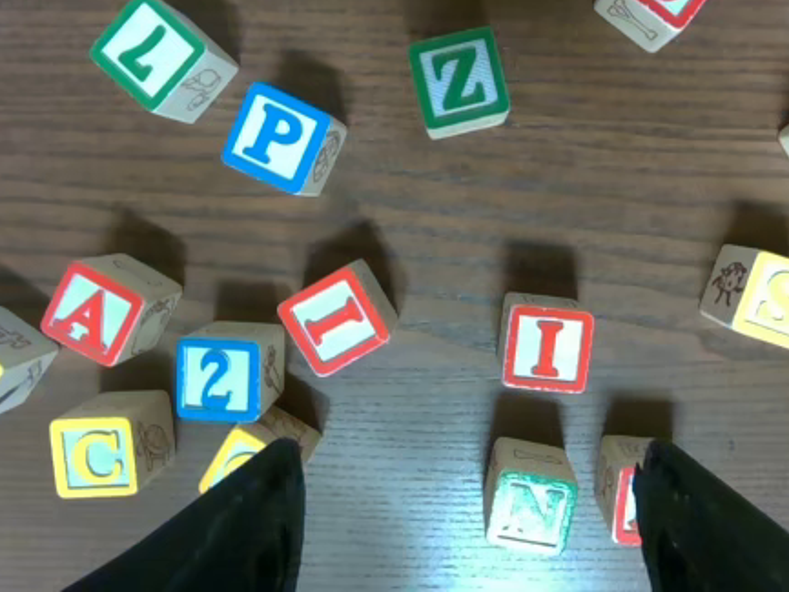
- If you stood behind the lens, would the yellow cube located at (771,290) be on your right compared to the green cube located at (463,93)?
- Yes
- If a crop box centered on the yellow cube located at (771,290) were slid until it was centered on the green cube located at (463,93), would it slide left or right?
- Left
